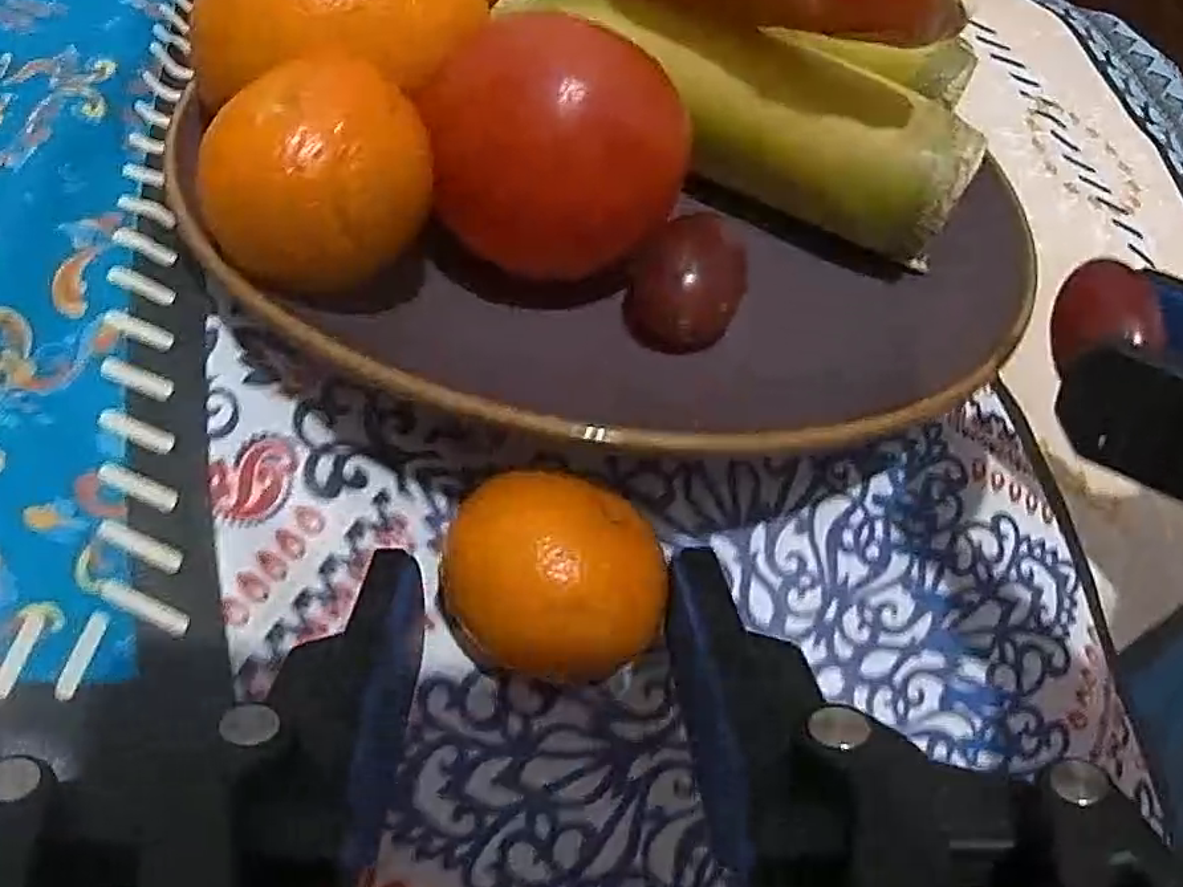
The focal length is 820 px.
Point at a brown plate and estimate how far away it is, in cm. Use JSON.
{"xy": [813, 385], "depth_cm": 13.6}
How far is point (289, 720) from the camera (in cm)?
7.8
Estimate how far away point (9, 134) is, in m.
0.146
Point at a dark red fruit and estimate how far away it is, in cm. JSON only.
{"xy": [1102, 312], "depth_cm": 10.2}
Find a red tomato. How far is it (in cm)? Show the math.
Location: (555, 145)
Opposite edges: (455, 54), (646, 238)
Size in pixels = √((646 - 455)² + (238 - 54)²) = 265 px
True size ≈ 4.4 cm
Distance = focal length · true size / size in pixels = 820 · 4.4 / 265 = 13.6 cm
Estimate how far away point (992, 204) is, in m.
0.172
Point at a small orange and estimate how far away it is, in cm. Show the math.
Location: (555, 574)
Opposite edges: (537, 678), (571, 474)
Size in pixels = √((571 - 537)² + (678 - 474)²) = 207 px
True size ≈ 2.9 cm
Distance = focal length · true size / size in pixels = 820 · 2.9 / 207 = 11.5 cm
